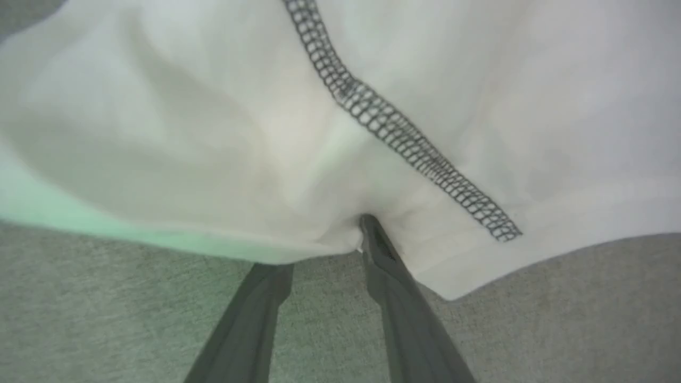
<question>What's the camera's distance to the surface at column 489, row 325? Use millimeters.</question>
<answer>Somewhere near 99 mm.</answer>
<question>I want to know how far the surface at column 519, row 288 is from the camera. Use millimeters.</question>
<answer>Approximately 98 mm.</answer>
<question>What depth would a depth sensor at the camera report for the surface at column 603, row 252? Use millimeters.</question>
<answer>The surface at column 603, row 252 sits about 98 mm away.</answer>
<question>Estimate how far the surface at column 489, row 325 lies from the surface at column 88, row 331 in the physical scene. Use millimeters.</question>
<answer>Best guess: 143 mm.</answer>
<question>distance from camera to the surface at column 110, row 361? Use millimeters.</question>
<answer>It's about 84 mm away.</answer>
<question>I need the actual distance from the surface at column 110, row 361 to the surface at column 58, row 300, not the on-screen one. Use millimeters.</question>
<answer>27 mm or so.</answer>
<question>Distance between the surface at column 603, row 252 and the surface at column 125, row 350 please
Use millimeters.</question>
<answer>Around 179 mm.</answer>
